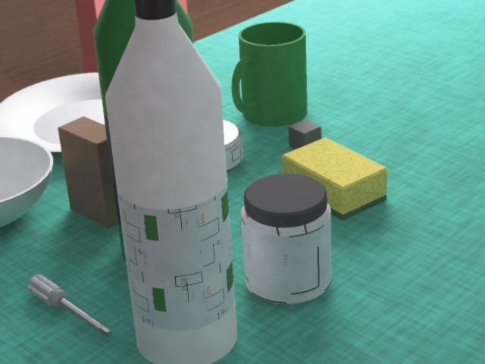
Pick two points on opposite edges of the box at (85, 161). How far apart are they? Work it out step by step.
Physical span ≈ 10.9 cm
Edge pixels: (79, 117), (94, 221)
Span in pixels = √((94 − 79)² + (221 − 117)²) = 105 px
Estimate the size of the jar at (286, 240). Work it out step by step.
Physical span ≈ 11.8 cm
Edge pixels: (286, 174), (286, 305)
Span in pixels = 305 − 174 = 131 px
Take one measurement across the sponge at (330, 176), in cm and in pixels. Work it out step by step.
Physical span ≈ 11.5 cm
Edge pixels: (285, 154), (381, 202)
Span in pixels = √((381 − 285)² + (202 − 154)²) = 107 px
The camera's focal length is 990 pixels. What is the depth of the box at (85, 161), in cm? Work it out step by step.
Depth = focal length × physical span ÷ span in pixels = 990 × 10.9 ÷ 105 = 102.8 cm
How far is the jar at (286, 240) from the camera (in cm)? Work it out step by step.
Depth = focal length × physical span ÷ span in pixels = 990 × 11.8 ÷ 131 = 89.2 cm
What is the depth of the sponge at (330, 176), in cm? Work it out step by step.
Depth = focal length × physical span ÷ span in pixels = 990 × 11.5 ÷ 107 = 106.4 cm
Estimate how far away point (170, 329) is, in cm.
80.8
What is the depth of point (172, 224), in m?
0.76
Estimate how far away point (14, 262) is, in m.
0.98
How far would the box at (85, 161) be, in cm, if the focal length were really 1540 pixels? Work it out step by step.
Depth = focal length × physical span ÷ span in pixels = 1540 × 10.9 ÷ 105 = 159.9 cm
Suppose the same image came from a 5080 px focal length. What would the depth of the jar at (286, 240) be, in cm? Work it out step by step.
Depth = focal length × physical span ÷ span in pixels = 5080 × 11.8 ÷ 131 = 457.6 cm
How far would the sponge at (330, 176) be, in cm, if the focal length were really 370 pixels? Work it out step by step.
Depth = focal length × physical span ÷ span in pixels = 370 × 11.5 ÷ 107 = 39.8 cm
